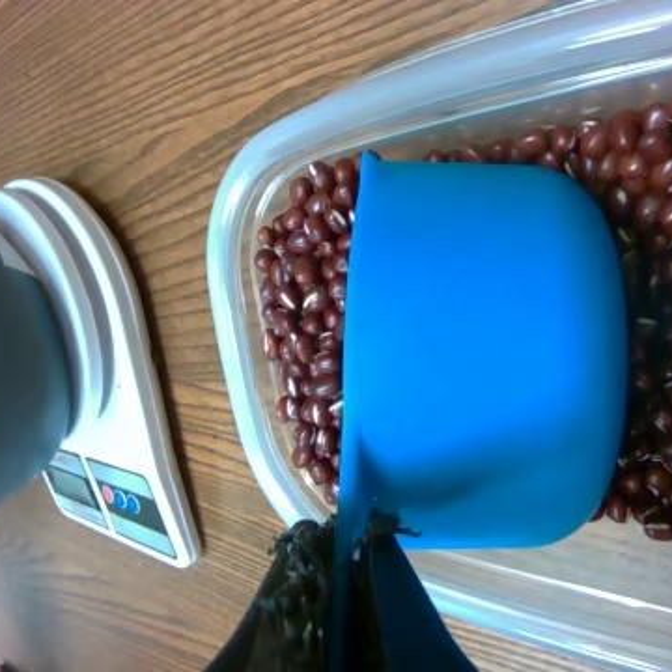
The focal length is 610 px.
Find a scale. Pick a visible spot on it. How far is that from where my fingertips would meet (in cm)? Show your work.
Where the fingertips would meet: pixel (355, 555), depth ≈ 9.5 cm
Scale: pixel (114, 484), depth ≈ 35.0 cm
Ahead = object depth − fingertip depth = 35.0 − 9.5 = 25.5 cm
Right of the fingertips ≈ -14.1 cm
Down from the fingertips ≈ 5.3 cm
Straight-line distance = √(ahead² + right² + down²) = √(25.5² + (-14.1)² + 5.3²) = 29.6 cm
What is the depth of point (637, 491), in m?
0.13
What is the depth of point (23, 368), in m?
0.26
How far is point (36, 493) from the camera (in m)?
0.49
